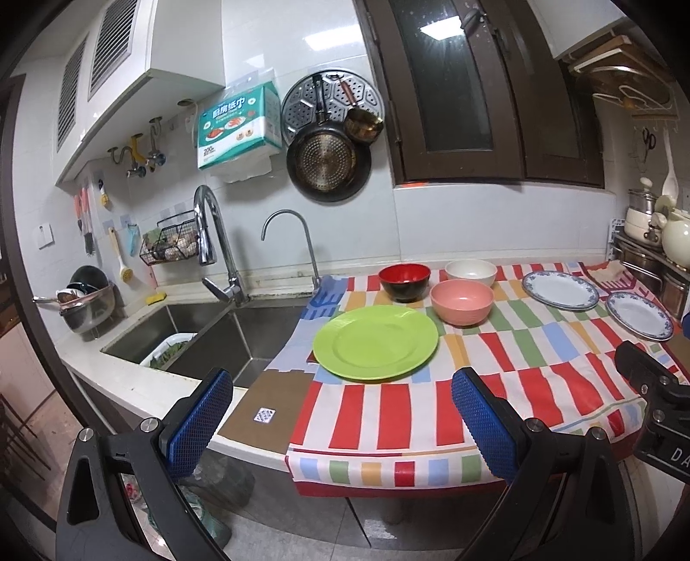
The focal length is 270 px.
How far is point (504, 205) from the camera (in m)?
0.590
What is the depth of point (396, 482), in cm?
23.5
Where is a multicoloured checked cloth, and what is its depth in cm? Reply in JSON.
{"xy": [399, 435], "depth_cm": 28.2}
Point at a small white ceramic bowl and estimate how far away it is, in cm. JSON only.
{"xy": [475, 269], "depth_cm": 60.9}
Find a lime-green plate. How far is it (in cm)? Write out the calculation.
Position in the image: (370, 343)
Edges: (313, 351), (438, 334)
Span in pixels = sqrt((438 - 313)^2 + (351 - 334)^2) = 126 px
Actual span ≈ 21.5 cm
Depth = focal length * actual span / span in pixels = 270 * 21.5 / 126 = 46.1 cm
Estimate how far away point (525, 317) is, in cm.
43.8
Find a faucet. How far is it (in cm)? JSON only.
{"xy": [236, 293], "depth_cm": 76.8}
